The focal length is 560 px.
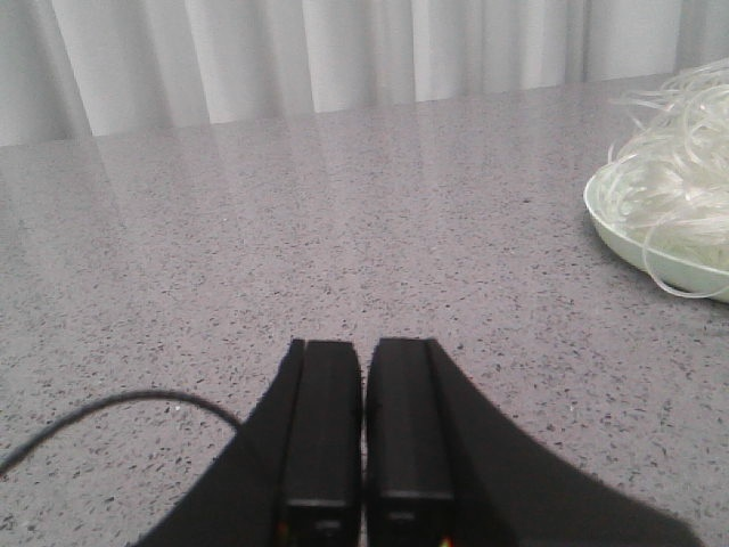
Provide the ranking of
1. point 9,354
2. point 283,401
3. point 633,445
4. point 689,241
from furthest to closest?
point 9,354 > point 689,241 > point 633,445 > point 283,401

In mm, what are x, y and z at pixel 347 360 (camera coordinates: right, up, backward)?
(-3, -21, -106)

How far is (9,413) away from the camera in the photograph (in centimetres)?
24.3

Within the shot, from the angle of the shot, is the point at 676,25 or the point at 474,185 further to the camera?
the point at 676,25

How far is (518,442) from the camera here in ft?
0.25

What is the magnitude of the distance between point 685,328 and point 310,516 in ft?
0.73

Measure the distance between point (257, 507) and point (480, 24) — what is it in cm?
71.4

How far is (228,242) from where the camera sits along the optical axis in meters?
0.38

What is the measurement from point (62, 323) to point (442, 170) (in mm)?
294

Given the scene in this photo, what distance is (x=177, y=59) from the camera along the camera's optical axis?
0.72 m

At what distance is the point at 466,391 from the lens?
9.2 centimetres

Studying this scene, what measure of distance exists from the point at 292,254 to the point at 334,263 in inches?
1.33

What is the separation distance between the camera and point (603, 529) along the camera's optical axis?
59 mm

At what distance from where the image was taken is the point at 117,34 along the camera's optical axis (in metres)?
0.69

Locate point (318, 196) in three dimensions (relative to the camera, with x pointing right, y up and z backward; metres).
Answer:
(-0.037, 0.041, -0.438)

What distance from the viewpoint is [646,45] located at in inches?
26.02

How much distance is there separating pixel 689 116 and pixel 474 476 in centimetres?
28.2

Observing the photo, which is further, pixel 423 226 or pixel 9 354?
pixel 423 226

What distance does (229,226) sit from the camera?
0.40m

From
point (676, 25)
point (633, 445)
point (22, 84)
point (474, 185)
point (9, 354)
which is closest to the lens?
point (633, 445)

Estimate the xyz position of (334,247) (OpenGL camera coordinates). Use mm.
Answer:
(-20, 0, -351)

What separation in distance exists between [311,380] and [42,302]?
29.6 cm

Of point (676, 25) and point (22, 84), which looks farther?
point (22, 84)
